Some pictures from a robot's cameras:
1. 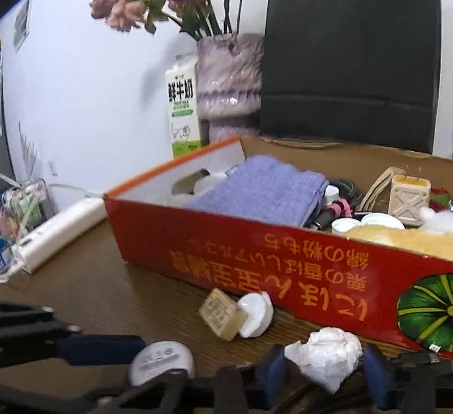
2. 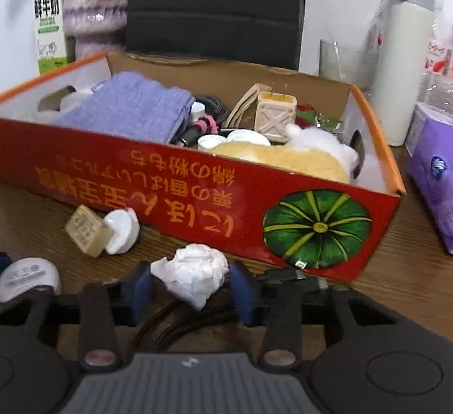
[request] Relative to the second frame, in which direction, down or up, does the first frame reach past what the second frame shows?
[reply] up
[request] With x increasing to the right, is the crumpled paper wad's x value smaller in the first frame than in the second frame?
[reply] no
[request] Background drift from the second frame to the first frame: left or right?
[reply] right
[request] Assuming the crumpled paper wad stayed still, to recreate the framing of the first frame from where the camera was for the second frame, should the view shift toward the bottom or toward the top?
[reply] toward the top
